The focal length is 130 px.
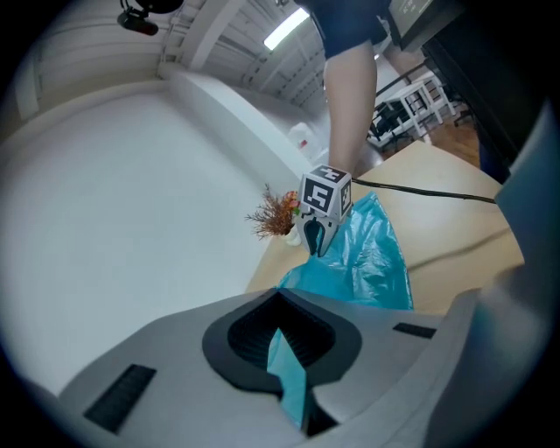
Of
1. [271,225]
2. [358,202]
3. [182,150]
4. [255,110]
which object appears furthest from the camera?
[255,110]

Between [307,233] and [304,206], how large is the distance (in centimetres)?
6.9

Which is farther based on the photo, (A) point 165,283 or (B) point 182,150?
(B) point 182,150

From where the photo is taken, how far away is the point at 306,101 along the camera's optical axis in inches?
145.11

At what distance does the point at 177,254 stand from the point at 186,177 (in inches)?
19.43

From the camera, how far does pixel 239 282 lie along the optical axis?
2.302ft

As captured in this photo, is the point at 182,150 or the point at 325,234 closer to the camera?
the point at 325,234

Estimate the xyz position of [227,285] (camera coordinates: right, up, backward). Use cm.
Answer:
(-27.8, -34.1, -65.1)

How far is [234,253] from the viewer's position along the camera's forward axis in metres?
0.758

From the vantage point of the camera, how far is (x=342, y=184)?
193 mm

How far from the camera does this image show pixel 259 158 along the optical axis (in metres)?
1.081

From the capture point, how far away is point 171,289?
479 millimetres

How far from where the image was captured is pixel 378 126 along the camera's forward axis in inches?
71.59

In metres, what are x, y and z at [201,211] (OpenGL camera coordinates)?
(-0.459, 0.070, -0.724)

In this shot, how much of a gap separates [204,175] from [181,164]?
0.583ft

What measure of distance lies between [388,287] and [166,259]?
0.829 m

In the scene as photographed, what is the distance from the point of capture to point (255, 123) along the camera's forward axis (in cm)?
103.7
